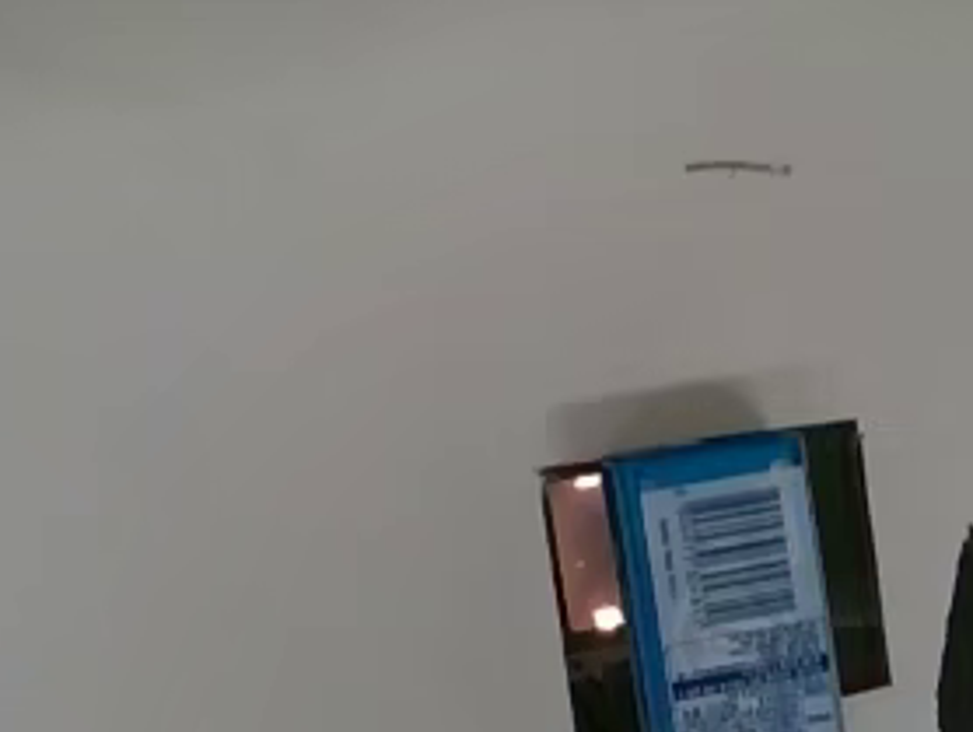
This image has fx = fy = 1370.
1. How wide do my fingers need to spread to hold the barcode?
0.019 m
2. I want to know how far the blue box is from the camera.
0.268 m
